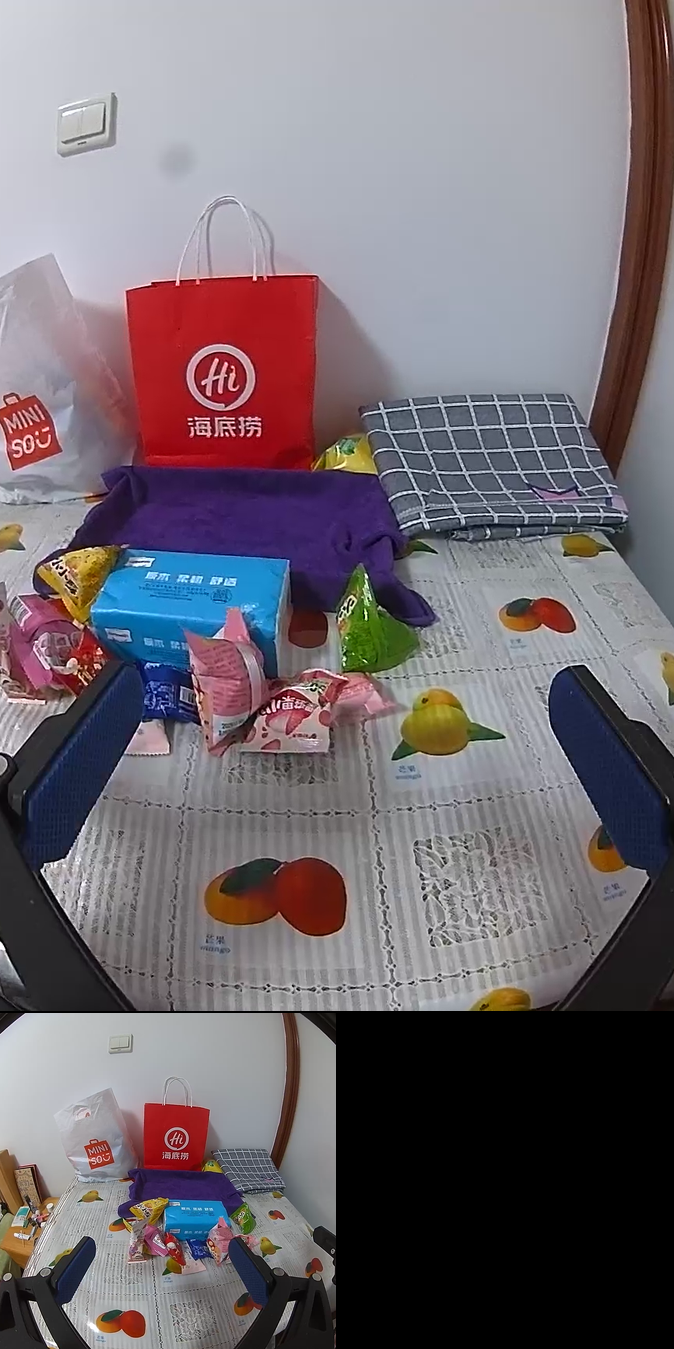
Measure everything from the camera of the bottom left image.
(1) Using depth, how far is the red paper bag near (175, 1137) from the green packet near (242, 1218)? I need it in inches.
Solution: 13.4 inches.
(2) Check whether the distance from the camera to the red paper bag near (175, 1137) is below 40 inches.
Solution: Yes.
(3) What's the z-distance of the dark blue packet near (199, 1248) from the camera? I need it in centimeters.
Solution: 30.4 centimeters.
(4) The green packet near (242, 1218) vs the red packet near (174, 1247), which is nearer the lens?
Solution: The red packet.
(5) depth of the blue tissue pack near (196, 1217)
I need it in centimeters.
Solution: 34.1 centimeters.
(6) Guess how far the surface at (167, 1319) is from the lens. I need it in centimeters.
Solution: 19.0 centimeters.
